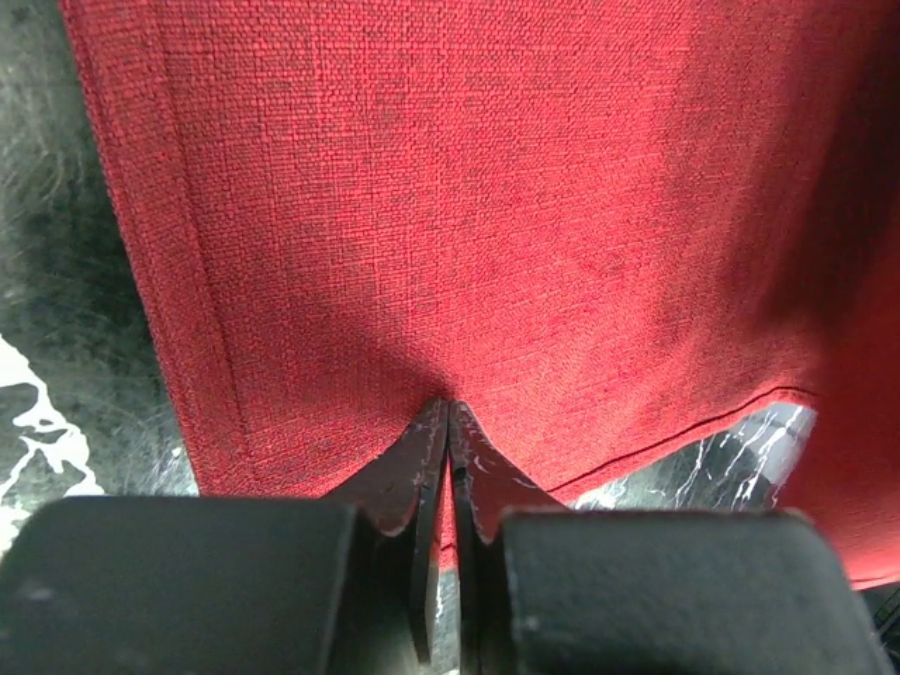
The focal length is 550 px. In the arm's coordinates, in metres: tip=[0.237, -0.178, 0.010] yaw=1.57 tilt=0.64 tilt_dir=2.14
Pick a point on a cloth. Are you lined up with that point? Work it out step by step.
Cloth: at (570, 217)
Going straight down, the gripper lands at: (442, 411)
Gap right in the picture ≈ 0.038 m
Gap up in the picture ≈ 0.048 m
Picture right, in the arm's axes = (cos(yaw), sin(yaw)) = (cos(1.57), sin(1.57)) = (0.001, 1.000)
Picture up, in the arm's axes = (-sin(yaw), cos(yaw)) = (-1.000, 0.001)
Move = gap right × picture right + gap up × picture up = 0.038 × (0.001, 1.000) + 0.048 × (-1.000, 0.001) = (-0.048, 0.038) m
New position = tip + move = (0.237, -0.178) + (-0.048, 0.038) = (0.189, -0.140) m
Distance to move = √((-0.048)² + 0.038²) = 0.061 m
Lined up (within 0.02 m)? 0.061 ≥ 0.02, so no
